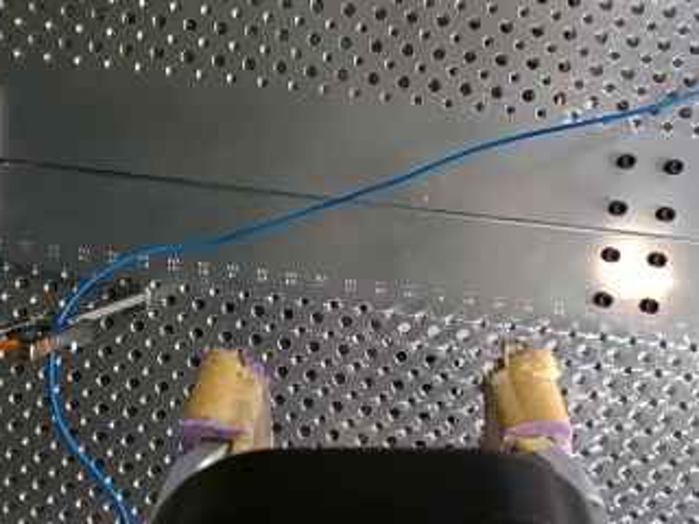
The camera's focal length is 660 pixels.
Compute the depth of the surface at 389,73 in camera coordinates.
around 42.5 cm
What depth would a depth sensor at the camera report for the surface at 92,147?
around 44.0 cm
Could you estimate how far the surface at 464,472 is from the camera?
around 8.5 cm
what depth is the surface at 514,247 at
around 43.0 cm
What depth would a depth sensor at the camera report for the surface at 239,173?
around 43.6 cm
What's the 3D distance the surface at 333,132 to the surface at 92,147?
around 15.8 cm
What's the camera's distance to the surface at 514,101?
around 42.2 cm
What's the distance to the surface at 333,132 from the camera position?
around 43.0 cm
